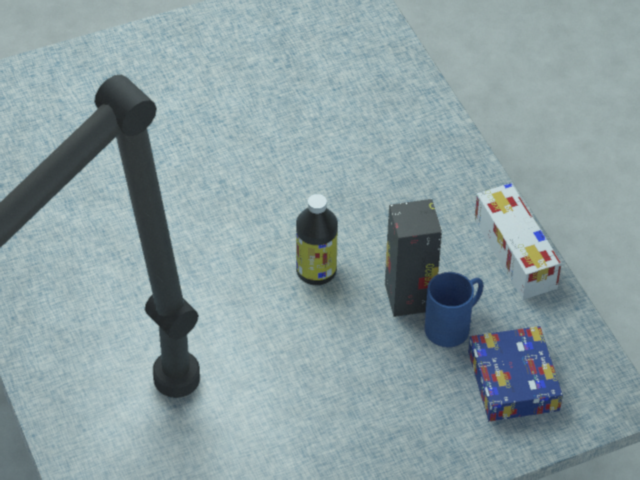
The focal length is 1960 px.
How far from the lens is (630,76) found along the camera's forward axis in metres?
4.627

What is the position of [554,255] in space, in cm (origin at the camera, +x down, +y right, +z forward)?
(2.6, 39.1, 326.6)

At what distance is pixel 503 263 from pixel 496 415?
31.8cm

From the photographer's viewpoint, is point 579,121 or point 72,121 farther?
point 579,121

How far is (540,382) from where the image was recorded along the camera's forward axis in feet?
10.263

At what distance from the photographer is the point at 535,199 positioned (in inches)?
172.34

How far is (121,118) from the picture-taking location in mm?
2608

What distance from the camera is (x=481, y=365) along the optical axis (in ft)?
10.330

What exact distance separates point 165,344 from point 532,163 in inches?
62.48

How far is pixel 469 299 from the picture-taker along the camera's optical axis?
3.157 metres

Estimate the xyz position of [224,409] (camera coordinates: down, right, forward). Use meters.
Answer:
(0.272, -0.153, 3.144)

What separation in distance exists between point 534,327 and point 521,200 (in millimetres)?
255

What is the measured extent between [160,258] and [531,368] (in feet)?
2.143

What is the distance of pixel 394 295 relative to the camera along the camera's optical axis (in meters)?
3.224

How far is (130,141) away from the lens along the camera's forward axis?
8.758 feet

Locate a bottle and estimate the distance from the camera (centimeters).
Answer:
(316, 242), 322.1 centimeters

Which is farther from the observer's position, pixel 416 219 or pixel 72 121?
pixel 72 121

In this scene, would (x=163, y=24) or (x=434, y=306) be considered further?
(x=163, y=24)

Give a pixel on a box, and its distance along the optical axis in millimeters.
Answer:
[411, 255], 3149 millimeters
